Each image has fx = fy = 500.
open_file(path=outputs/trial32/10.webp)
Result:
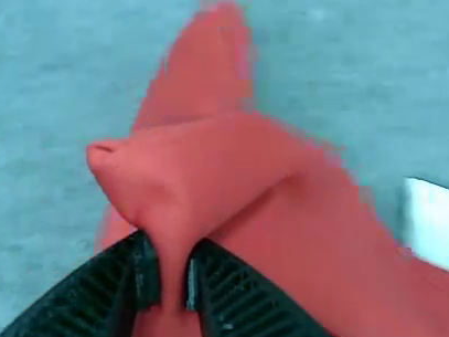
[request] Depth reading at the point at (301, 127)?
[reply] 278 mm
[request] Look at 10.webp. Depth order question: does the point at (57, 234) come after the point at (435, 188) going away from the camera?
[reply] no
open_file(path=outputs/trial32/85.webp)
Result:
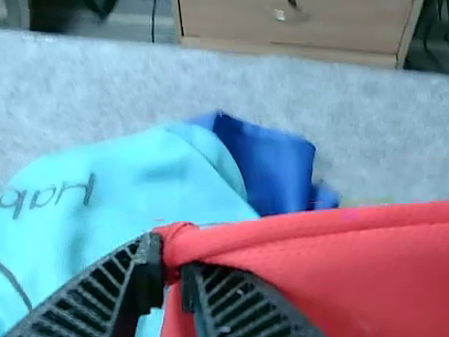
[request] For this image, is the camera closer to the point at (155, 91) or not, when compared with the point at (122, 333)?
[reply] no
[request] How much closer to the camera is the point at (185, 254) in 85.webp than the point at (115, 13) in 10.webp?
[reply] 130 mm
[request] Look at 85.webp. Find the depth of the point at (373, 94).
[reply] 372 mm
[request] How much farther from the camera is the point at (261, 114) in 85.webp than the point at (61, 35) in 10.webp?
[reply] 137 mm
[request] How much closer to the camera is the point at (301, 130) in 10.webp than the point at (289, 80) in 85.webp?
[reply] 114 mm
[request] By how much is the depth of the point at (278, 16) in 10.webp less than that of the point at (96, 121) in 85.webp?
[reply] 109 mm
